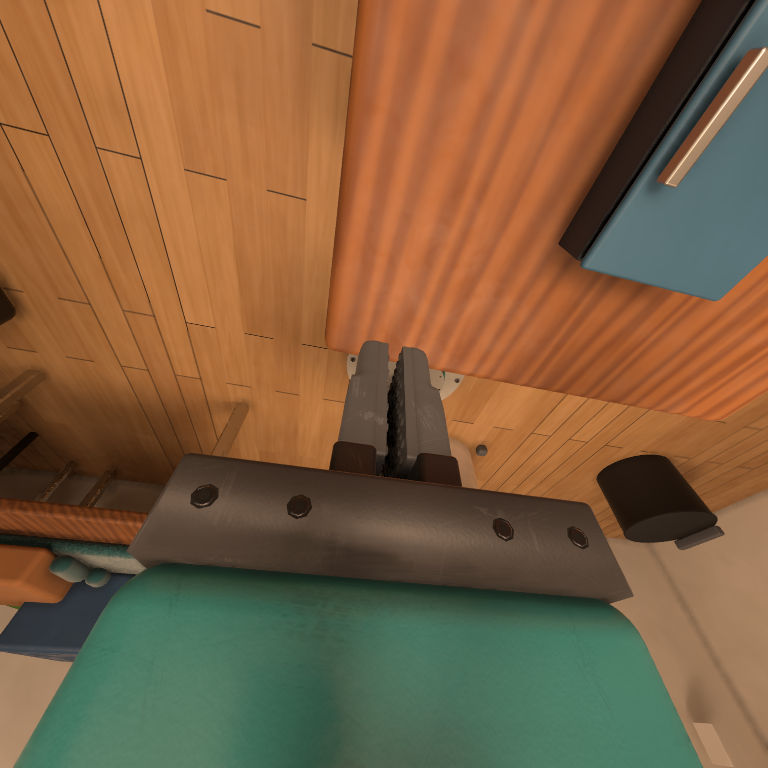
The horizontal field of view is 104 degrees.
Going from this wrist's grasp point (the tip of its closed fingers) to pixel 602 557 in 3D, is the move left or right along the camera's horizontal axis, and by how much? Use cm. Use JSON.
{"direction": "right", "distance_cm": 4.6}

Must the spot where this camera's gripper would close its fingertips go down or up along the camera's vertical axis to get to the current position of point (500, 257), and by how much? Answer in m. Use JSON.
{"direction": "up", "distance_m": 0.119}

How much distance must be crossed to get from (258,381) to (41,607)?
116.1cm

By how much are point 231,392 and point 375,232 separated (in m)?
1.496

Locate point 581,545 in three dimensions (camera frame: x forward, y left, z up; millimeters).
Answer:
(65, -43, -35)

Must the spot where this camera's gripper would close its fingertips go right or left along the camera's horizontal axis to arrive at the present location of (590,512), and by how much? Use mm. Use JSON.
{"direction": "right", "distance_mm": 49}

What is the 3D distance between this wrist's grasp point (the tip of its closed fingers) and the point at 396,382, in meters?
0.014

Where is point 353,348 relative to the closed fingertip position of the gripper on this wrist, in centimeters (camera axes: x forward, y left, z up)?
(23.4, 3.8, 4.1)

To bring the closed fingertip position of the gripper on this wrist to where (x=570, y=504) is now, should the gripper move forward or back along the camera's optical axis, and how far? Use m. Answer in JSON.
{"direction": "back", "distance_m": 0.059}

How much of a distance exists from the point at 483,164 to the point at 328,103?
0.817m

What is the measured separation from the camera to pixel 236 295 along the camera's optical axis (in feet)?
3.828

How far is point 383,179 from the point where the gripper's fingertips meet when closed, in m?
0.202

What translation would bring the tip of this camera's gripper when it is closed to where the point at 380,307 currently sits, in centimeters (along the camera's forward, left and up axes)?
(19.5, 0.5, 8.1)

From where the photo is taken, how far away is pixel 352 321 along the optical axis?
1.113 feet

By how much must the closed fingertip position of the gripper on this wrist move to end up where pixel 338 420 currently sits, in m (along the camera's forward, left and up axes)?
(1.543, 0.256, -0.207)

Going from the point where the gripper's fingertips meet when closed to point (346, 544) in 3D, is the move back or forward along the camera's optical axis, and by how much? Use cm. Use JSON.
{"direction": "back", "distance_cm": 7.6}

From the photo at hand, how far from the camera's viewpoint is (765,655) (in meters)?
1.964

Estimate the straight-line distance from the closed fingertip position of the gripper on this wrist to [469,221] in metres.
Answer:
0.210

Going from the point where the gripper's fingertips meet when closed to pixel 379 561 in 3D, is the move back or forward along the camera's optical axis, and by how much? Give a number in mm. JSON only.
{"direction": "back", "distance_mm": 77}

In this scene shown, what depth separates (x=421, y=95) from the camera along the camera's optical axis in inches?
8.34
